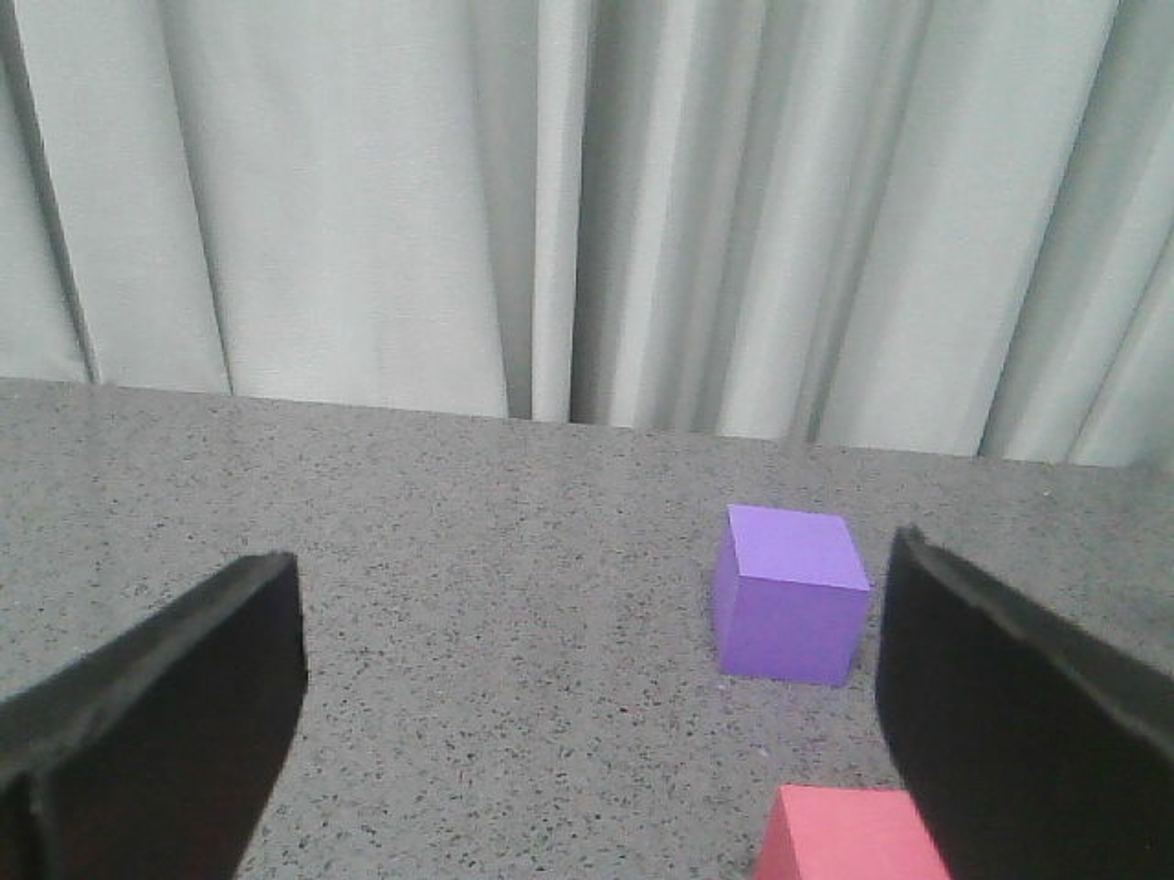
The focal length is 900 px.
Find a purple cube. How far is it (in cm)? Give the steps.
Position in the image: (793, 591)
Edge pixels: (782, 677), (800, 511)
Size in pixels = sqrt((800 - 782)^2 + (677 - 511)^2) = 167 px
Real size ≈ 8.2 cm
Depth = focal length * real size / size in pixels = 900 * 8.2 / 167 = 44.2 cm
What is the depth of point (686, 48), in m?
0.558
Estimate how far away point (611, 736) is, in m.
0.400
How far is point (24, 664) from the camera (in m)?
0.405
